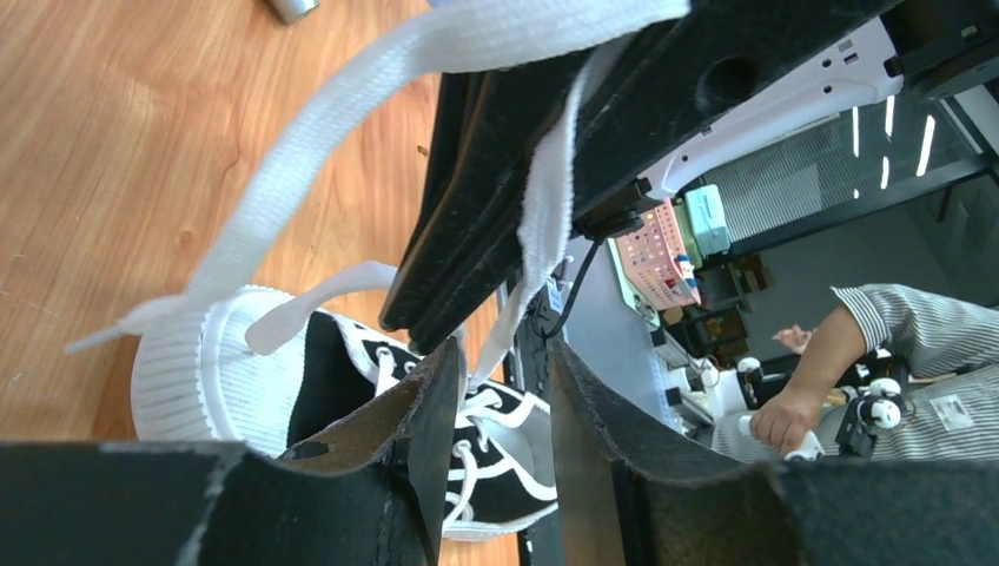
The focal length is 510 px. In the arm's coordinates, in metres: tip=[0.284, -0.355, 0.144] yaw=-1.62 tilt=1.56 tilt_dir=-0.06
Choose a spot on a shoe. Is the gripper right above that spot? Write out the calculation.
Shoe: pixel (217, 392)
Going straight down, the gripper lands at: (298, 423)
Offset right in the image ≈ -0.033 m
Offset up in the image ≈ -0.001 m
Image right, in the arm's axes = (cos(yaw), sin(yaw)) = (cos(-1.62), sin(-1.62)) = (-0.049, -0.999)
Image up, in the arm's axes = (-sin(yaw), cos(yaw)) = (0.999, -0.049)
Move = offset right * image right + offset up * image up = -0.033 * (-0.049, -0.999) + (-0.001) * (0.999, -0.049) = (0.001, 0.033) m
Target = tip + move = (0.284, -0.355) + (0.001, 0.033) = (0.285, -0.322) m
Distance to move = sqrt(0.001^2 + 0.033^2) = 0.033 m
Lined up (within 0.02 m)? 0.033 >= 0.02, so no
